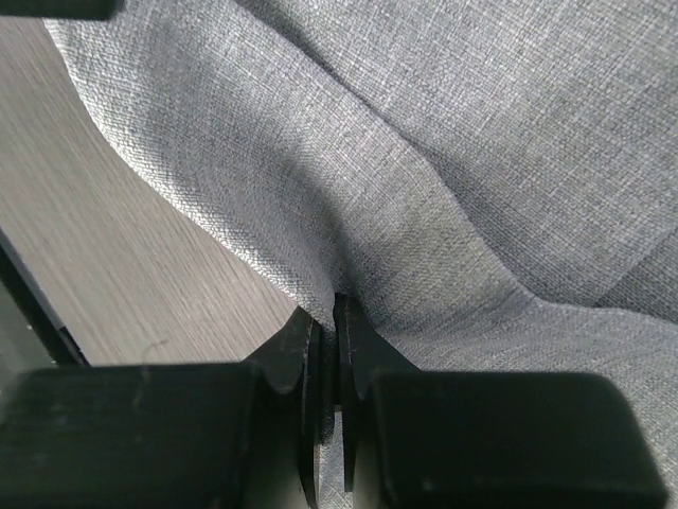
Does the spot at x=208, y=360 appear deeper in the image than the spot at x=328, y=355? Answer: Yes.
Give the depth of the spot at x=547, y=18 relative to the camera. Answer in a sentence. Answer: The picture puts the spot at x=547, y=18 at a depth of 97 mm.
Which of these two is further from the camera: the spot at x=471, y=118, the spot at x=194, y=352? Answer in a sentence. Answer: Measured from the camera, the farther of the spot at x=471, y=118 and the spot at x=194, y=352 is the spot at x=194, y=352.
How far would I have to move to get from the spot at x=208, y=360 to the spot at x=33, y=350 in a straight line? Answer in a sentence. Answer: distance from the spot at x=208, y=360 to the spot at x=33, y=350 is roughly 169 mm
